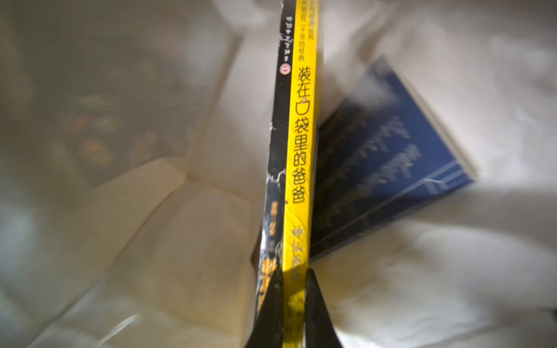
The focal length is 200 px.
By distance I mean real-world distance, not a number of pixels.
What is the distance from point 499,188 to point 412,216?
0.047 m

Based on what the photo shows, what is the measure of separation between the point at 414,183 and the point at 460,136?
0.112 ft

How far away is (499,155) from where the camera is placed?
0.306 feet

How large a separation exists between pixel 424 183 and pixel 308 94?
90mm

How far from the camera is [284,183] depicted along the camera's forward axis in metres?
0.084

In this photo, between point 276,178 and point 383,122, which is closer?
point 276,178

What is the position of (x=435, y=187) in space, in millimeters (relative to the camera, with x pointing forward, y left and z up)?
(115, -87, -10)

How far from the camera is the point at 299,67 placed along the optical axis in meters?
0.091

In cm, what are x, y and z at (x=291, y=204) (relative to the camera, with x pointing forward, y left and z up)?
(8.2, -0.2, -1.4)

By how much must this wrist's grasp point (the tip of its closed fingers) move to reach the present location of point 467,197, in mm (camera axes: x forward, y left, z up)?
(10, -97, 37)

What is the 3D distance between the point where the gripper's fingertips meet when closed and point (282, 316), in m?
0.016

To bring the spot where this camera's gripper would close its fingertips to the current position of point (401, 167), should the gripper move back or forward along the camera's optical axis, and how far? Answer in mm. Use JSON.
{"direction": "forward", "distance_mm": 37}

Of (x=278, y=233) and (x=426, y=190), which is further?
(x=426, y=190)

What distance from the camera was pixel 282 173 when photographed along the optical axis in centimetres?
8.5

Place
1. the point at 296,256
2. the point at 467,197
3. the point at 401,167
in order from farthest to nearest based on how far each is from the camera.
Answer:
the point at 401,167 → the point at 467,197 → the point at 296,256

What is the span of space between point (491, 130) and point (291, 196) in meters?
0.103

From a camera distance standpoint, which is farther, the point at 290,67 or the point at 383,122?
the point at 383,122

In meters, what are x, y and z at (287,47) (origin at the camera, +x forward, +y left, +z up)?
(0.094, 0.000, 0.055)

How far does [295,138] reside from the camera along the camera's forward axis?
3.38 inches

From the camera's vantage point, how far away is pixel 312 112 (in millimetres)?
87

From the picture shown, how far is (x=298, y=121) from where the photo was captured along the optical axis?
0.087m

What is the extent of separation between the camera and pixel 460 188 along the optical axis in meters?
0.107

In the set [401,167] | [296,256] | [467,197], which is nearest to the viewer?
[296,256]

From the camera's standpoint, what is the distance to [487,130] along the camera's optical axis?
0.096 metres

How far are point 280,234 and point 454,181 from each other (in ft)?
0.324
